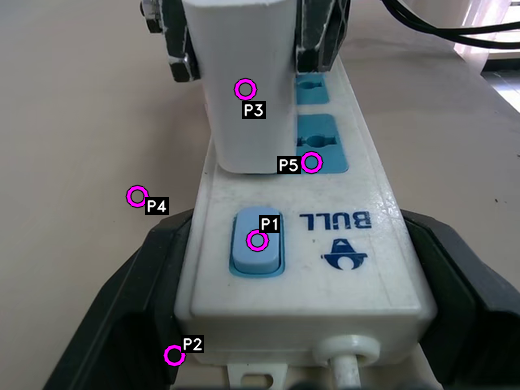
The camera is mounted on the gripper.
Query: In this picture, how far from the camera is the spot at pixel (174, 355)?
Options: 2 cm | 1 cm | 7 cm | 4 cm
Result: 7 cm
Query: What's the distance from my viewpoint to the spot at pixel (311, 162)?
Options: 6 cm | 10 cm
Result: 10 cm
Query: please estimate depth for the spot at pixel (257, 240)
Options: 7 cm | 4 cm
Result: 7 cm
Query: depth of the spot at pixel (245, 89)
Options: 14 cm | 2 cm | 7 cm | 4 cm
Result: 7 cm
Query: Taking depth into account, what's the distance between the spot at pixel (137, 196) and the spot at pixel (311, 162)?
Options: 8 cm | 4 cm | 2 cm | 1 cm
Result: 8 cm
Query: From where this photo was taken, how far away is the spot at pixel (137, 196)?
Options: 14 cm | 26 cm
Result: 14 cm
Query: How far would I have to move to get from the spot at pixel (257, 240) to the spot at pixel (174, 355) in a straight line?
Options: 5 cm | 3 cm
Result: 3 cm
